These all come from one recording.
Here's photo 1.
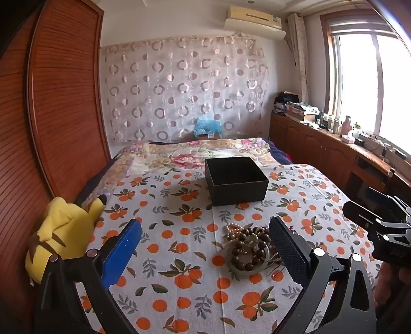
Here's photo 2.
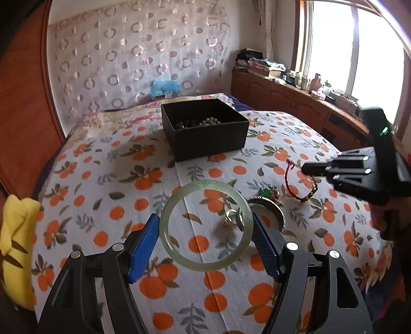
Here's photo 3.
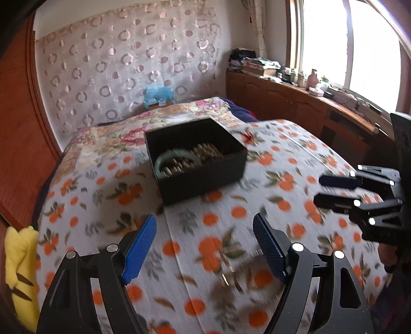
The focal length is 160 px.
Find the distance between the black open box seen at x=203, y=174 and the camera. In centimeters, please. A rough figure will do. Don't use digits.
Twenty centimetres
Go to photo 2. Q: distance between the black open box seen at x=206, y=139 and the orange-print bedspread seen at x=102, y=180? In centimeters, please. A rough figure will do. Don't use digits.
Eighteen centimetres
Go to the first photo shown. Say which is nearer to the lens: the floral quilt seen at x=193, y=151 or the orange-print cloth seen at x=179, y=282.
The orange-print cloth
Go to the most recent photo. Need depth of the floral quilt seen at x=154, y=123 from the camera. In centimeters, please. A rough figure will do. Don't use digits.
One hundred ten centimetres
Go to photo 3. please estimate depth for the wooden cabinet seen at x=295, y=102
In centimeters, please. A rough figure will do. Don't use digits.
One hundred seventeen centimetres
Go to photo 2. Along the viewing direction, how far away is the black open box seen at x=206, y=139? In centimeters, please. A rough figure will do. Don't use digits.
Twenty-four centimetres
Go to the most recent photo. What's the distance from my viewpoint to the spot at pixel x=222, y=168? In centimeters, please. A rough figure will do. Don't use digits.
Twenty-one centimetres
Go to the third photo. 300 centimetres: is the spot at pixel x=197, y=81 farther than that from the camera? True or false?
False
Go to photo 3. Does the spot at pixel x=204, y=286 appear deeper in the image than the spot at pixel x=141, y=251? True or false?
True
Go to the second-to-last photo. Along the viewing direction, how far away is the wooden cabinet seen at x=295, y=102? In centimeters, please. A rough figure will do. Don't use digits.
One hundred twenty-two centimetres
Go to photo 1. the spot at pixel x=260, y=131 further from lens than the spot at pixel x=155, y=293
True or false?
True
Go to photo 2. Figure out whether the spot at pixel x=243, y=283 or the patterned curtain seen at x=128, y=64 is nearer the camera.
The spot at pixel x=243, y=283
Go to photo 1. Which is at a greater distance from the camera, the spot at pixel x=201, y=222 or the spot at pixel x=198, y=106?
The spot at pixel x=198, y=106
